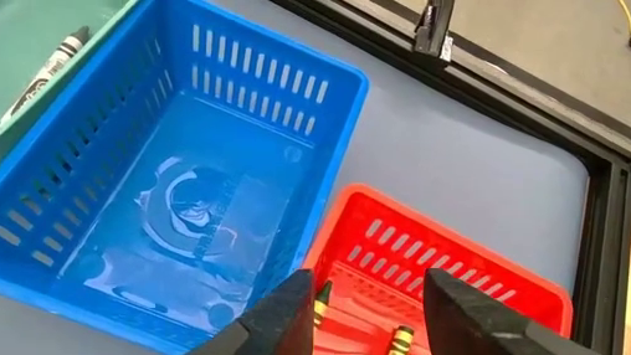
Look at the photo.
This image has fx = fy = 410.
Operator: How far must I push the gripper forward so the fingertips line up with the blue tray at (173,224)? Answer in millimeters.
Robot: 95
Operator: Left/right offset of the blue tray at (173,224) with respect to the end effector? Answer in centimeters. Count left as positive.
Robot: +9.2
